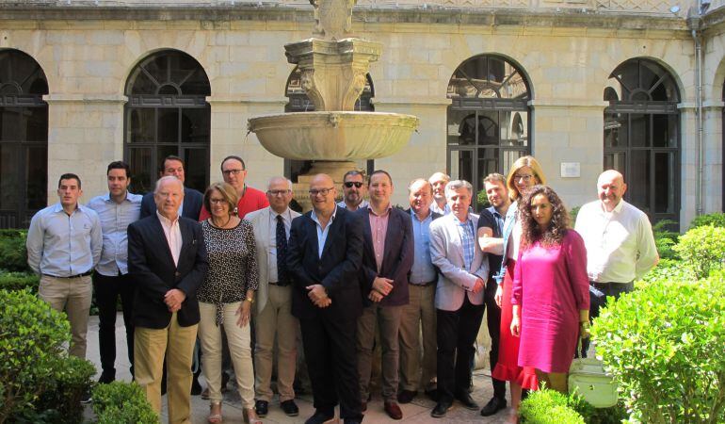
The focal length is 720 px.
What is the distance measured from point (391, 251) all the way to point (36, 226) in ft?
11.4

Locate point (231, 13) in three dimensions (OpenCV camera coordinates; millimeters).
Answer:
(-3385, -5109, 18516)

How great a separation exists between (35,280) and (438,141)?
11.0m

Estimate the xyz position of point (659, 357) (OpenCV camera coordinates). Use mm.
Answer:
(1800, 881, 4352)

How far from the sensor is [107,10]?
18516 millimetres

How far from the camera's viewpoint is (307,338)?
6.24 metres

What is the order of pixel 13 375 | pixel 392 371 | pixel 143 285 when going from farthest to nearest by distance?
pixel 392 371 → pixel 143 285 → pixel 13 375

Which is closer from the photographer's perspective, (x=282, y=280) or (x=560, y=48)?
(x=282, y=280)

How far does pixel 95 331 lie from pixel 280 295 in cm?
504

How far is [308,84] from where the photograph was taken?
8742 millimetres

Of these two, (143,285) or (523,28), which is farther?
(523,28)

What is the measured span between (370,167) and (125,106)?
6702mm

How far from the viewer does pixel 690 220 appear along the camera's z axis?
19797 mm

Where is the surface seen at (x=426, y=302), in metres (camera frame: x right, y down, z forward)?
(0.62, 0.88, 6.96)

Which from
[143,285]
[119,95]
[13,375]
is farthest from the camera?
[119,95]

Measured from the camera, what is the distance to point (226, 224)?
20.2 feet

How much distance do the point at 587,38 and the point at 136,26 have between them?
1198 centimetres

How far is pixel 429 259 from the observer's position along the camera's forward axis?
693 cm

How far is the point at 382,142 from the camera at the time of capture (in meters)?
8.27

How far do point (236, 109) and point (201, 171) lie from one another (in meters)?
1.93

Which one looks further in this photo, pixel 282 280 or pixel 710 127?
pixel 710 127

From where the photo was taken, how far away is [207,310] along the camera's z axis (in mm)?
6133

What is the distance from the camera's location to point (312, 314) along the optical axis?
616cm
